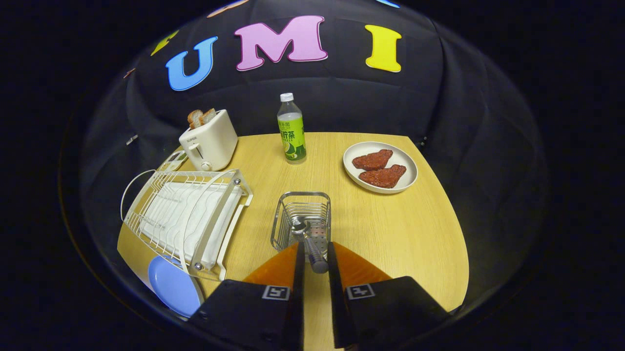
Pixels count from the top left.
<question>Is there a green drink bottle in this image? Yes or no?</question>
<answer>Yes</answer>
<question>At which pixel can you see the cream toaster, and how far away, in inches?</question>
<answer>210,141, 14 in</answer>
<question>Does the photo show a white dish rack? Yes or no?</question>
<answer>Yes</answer>
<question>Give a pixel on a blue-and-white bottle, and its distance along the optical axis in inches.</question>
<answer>Not in frame</answer>
